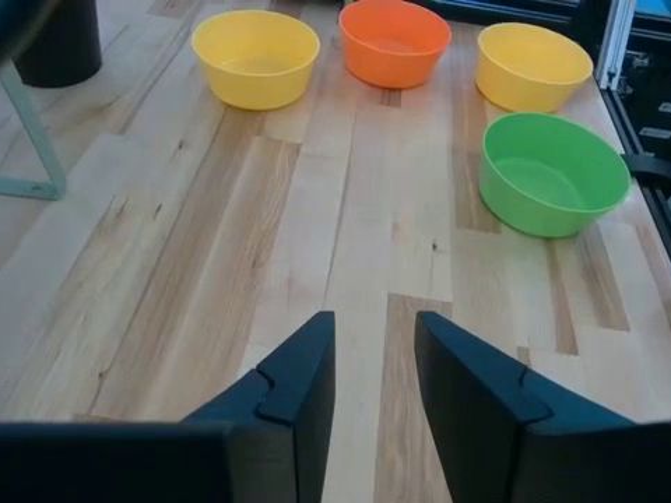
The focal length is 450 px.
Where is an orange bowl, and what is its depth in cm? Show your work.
Location: (397, 35)
Opposite edges: (343, 44), (448, 44)
Size in the image = 448 − 343 = 105 px
True size ≈ 11.3 cm
Depth = focal length × true size ÷ size in the image = 450 × 11.3 ÷ 105 = 48.4 cm
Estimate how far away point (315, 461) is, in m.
0.08
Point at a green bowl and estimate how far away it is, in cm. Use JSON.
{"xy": [555, 182], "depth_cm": 40.7}
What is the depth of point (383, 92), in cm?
47.4
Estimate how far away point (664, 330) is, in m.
0.32
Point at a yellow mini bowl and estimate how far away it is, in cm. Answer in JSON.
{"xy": [255, 46], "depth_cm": 46.9}
